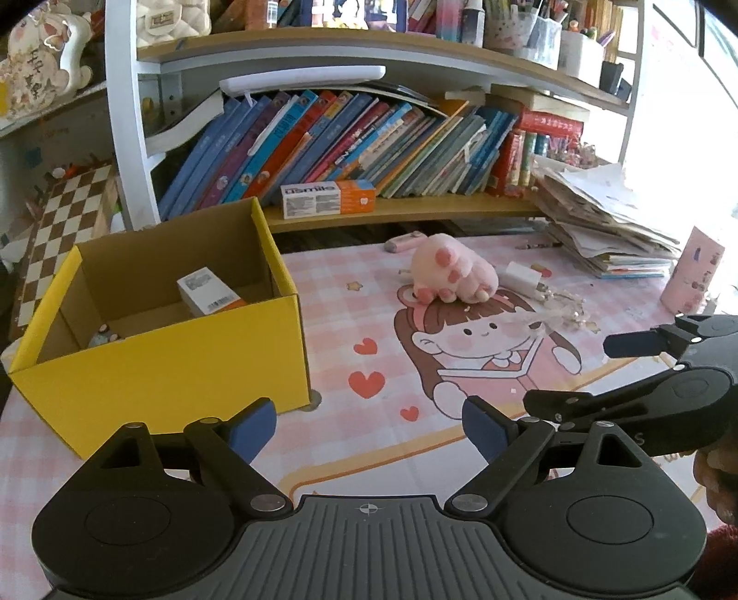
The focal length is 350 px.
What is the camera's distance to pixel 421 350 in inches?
14.26

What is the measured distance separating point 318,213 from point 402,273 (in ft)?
0.543

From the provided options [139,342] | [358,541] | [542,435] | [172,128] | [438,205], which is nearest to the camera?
[358,541]

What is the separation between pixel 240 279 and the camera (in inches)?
16.42

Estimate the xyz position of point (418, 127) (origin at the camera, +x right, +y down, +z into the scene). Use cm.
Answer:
(8.4, -33.6, 53.7)

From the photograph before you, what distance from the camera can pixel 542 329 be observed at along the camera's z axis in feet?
1.298

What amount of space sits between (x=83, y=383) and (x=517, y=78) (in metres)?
0.812

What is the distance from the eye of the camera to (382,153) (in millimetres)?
549

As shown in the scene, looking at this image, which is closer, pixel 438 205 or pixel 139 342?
pixel 139 342

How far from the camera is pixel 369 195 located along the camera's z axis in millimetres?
523

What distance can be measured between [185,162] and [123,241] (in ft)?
0.662

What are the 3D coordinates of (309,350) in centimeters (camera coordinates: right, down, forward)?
(-6.3, 3.3, 35.2)

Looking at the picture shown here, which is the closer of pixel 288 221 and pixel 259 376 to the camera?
pixel 259 376

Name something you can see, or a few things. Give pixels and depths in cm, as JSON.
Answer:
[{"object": "yellow box", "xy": [184, 360], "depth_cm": 21.1}, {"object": "small white carton", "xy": [207, 296], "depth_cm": 32.4}, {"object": "orange-and-white carton", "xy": [327, 199], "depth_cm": 50.6}]

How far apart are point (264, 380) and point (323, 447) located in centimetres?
7.4

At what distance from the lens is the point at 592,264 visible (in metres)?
0.525

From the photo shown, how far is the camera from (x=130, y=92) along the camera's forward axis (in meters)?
0.280

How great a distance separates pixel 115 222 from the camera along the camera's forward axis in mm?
422
